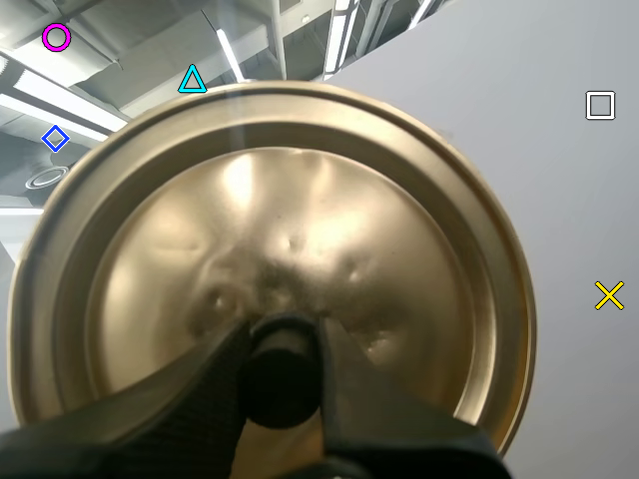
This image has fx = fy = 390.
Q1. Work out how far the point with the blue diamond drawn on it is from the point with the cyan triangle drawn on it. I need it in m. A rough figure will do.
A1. 1.0 m.

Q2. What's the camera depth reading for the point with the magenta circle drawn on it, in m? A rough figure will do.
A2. 2.1 m.

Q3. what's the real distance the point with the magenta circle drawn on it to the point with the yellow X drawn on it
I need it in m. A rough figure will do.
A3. 2.6 m.

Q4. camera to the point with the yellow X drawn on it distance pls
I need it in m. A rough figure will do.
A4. 0.4 m.

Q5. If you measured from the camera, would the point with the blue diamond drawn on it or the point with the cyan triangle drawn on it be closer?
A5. The point with the blue diamond drawn on it.

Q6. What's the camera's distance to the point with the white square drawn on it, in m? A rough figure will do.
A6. 0.4 m.

